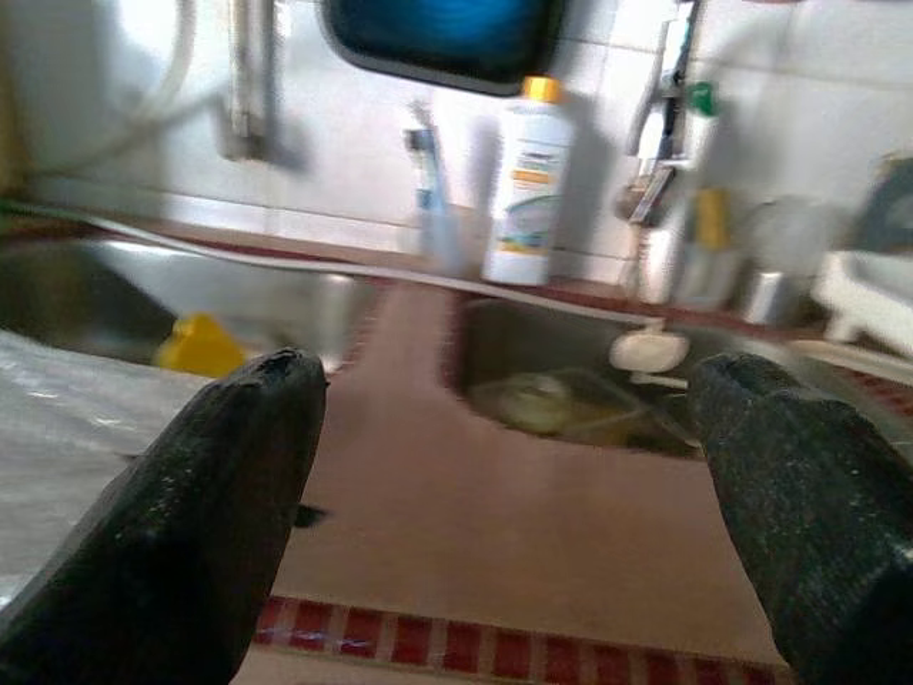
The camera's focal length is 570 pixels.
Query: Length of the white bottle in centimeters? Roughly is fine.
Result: ~22 cm
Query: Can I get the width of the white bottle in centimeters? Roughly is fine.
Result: ~7 cm
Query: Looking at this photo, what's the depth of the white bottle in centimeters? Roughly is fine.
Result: ~62 cm
